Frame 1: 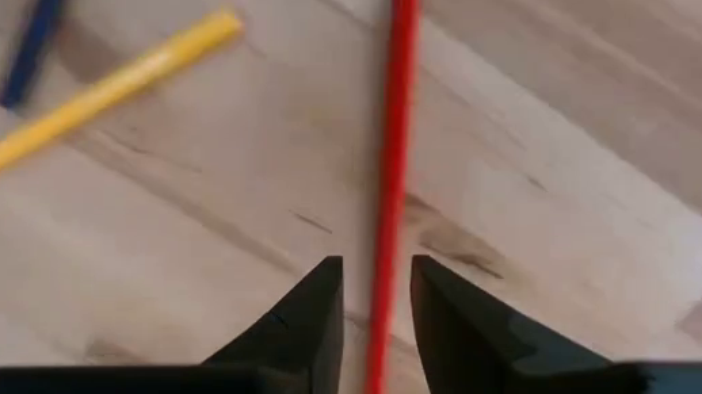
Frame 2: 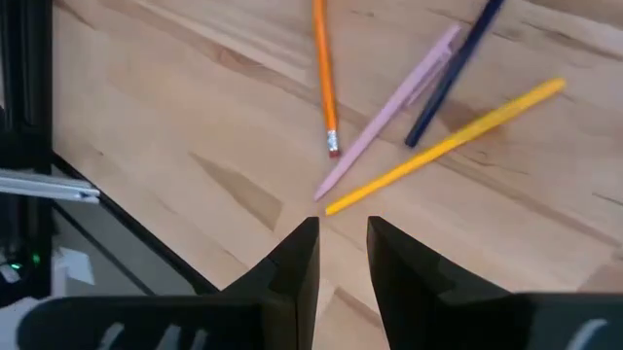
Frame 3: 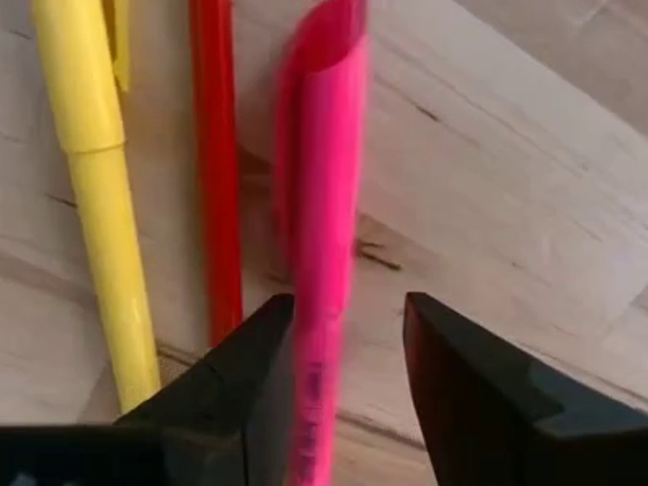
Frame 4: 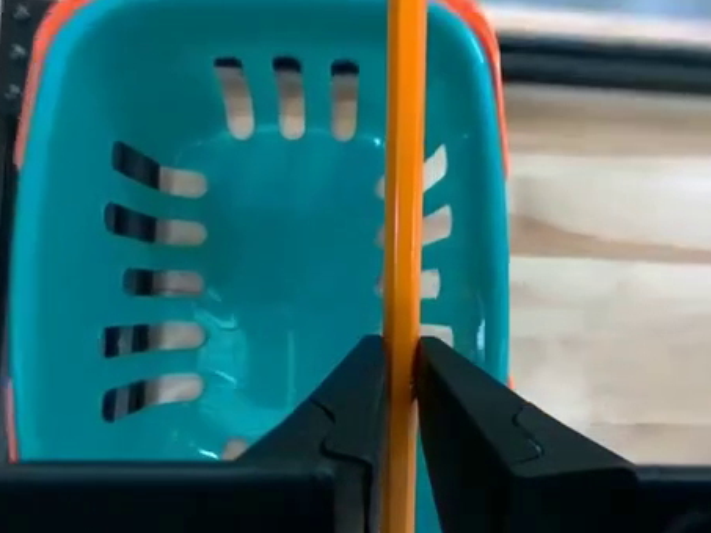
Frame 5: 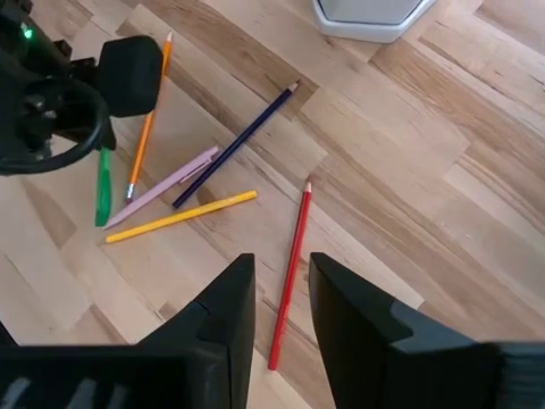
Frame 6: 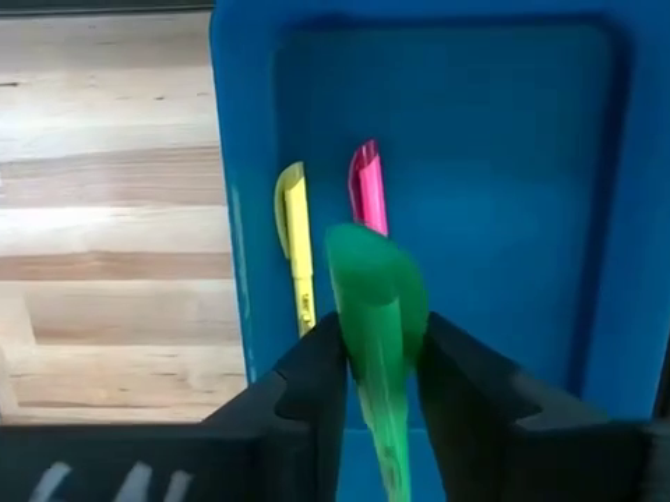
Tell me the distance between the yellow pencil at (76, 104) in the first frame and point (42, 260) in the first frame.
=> about 6.3 cm
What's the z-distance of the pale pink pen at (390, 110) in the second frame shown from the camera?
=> about 19.9 cm
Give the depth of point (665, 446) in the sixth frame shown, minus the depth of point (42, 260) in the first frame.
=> -12.4 cm
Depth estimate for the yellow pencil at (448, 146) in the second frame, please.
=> about 18.8 cm
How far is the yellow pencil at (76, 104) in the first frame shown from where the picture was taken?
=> about 13.7 cm
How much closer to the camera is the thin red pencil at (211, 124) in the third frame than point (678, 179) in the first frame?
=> 3.3 cm
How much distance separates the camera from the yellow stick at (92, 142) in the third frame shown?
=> about 9.2 cm
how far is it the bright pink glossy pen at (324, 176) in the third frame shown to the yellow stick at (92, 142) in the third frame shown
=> about 4.2 cm
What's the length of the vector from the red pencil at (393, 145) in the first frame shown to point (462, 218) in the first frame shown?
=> about 3.3 cm
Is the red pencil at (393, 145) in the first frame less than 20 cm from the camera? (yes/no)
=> yes
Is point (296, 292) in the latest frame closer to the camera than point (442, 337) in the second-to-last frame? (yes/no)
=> no
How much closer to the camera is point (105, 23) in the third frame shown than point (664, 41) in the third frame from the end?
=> 19.3 cm
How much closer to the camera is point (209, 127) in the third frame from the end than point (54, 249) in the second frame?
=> 23.0 cm
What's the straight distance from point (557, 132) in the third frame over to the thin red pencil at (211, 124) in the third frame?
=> about 7.1 cm
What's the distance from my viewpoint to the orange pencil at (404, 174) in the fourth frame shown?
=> about 9.4 cm
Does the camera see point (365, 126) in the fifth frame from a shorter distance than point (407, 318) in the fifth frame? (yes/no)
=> no
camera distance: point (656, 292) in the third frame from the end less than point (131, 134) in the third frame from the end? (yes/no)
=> no
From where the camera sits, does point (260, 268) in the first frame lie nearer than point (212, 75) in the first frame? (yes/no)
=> no
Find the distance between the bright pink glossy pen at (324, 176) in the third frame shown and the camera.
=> about 10.0 cm
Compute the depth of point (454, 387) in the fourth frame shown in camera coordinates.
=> about 8.0 cm
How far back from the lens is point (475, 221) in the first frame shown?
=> about 14.1 cm
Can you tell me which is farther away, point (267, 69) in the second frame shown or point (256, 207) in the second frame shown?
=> point (256, 207) in the second frame shown
